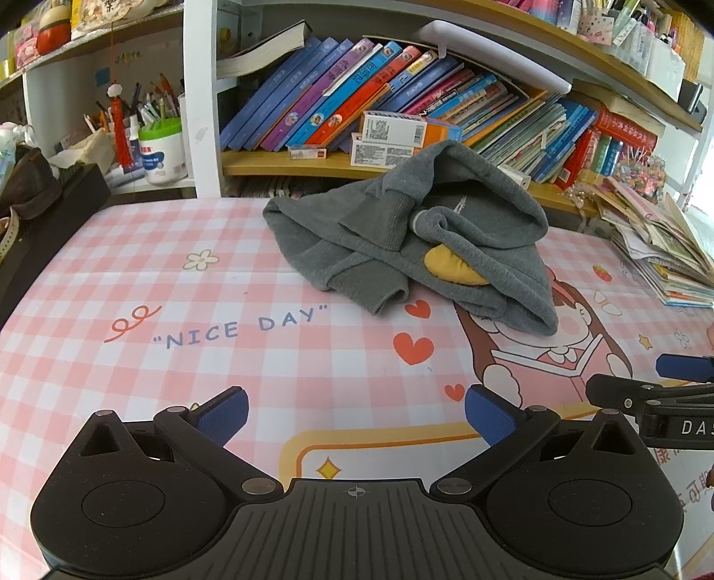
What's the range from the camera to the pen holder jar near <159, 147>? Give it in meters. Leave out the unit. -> 0.411
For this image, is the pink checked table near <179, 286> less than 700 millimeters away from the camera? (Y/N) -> Y
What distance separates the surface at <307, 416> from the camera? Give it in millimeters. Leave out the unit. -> 214
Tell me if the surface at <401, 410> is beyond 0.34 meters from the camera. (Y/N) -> N
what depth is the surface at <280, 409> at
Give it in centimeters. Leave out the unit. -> 21.5
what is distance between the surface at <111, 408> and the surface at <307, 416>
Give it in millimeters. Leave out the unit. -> 152
